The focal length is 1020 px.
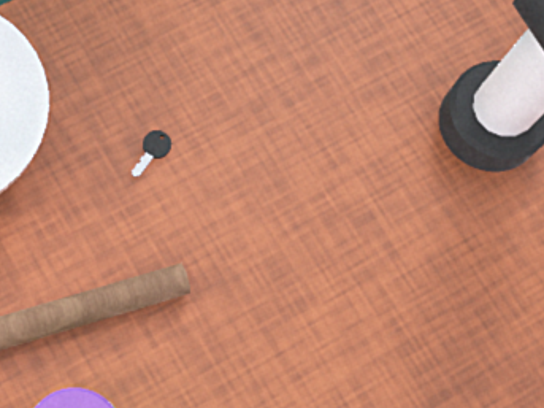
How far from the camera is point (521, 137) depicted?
0.847 meters

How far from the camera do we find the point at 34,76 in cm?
78.0

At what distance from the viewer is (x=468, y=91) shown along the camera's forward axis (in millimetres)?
853

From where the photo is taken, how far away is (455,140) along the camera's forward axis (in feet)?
2.797

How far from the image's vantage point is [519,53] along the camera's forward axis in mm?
766
